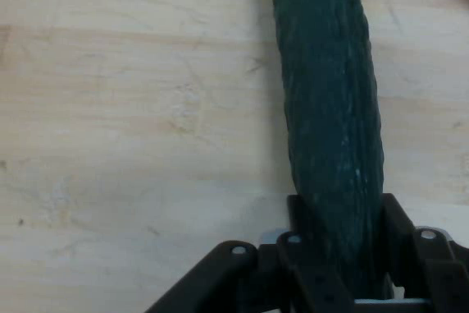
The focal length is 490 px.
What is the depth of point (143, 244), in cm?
21.9
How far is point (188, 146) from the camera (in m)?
0.230
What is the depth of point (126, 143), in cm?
23.1
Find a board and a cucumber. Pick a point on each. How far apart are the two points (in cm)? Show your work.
Board: at (123, 133), depth: about 23.3 cm
Cucumber: at (332, 108), depth: about 17.8 cm
Difference in the image plane: about 9.0 cm
Depth difference = 23.3 - 17.8 = 5.5 cm
Distance = sqrt(difference in the image plane^2 + depth difference^2) = sqrt(9.0^2 + 5.5^2) = 10.5 cm
